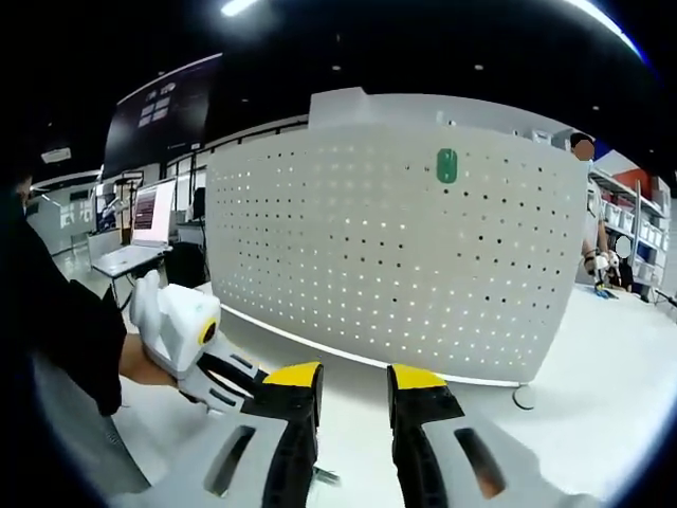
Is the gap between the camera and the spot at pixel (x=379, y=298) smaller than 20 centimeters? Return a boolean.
false
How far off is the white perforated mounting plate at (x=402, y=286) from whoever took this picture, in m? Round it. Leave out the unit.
0.30
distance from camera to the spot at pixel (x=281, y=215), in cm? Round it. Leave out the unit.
35
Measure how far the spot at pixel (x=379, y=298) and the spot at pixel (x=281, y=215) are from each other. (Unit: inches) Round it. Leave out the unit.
8
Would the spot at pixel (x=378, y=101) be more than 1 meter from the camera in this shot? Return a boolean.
true
